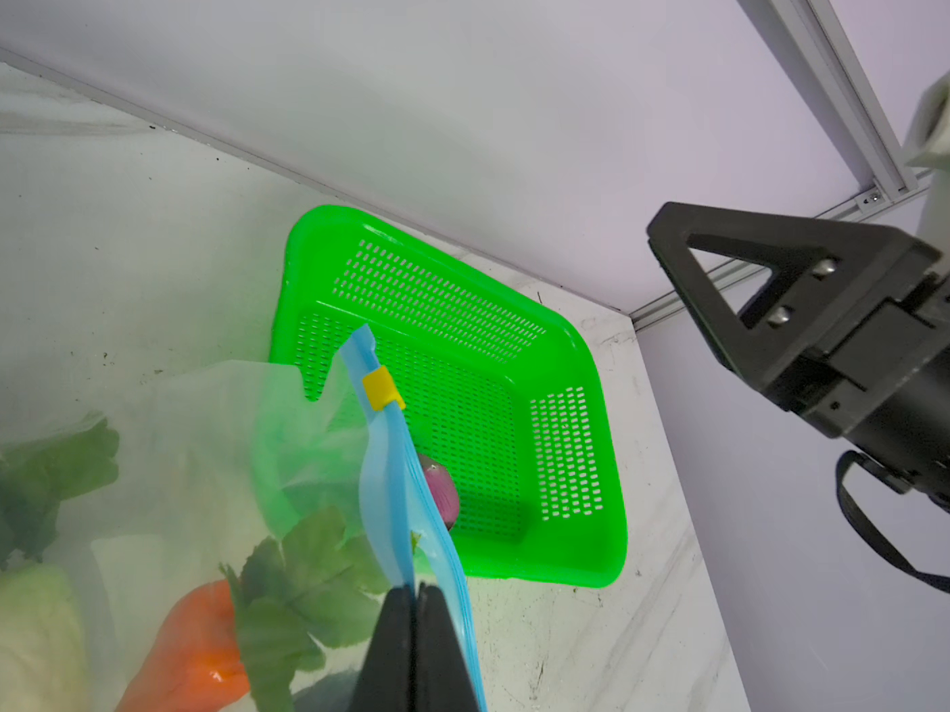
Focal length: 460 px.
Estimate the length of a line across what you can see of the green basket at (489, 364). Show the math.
Physical size ≈ 41.1 cm
Opposite edges: (303, 216), (624, 562)
Size in the image = √((624 − 303)² + (562 − 216)²) = 472 px
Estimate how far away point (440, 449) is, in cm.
47.6
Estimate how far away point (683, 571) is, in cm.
66.0
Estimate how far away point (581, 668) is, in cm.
48.1
